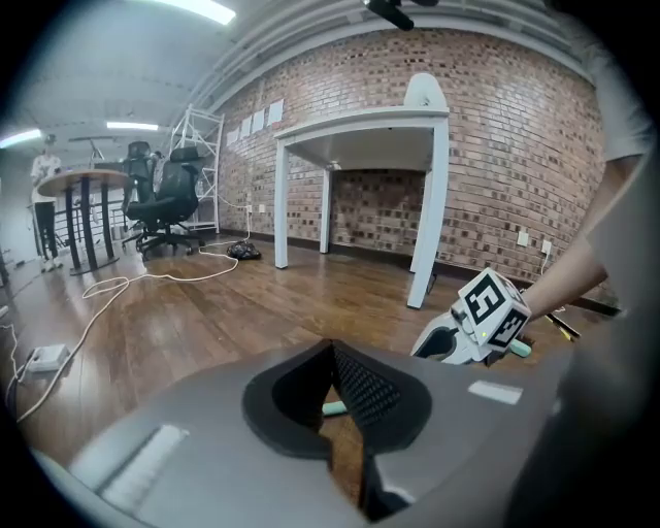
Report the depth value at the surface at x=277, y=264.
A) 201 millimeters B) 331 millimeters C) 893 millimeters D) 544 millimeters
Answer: C
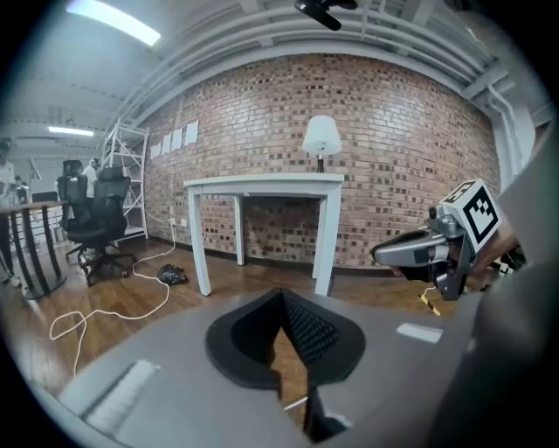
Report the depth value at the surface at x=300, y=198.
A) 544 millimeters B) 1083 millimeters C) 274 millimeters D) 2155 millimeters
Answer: B
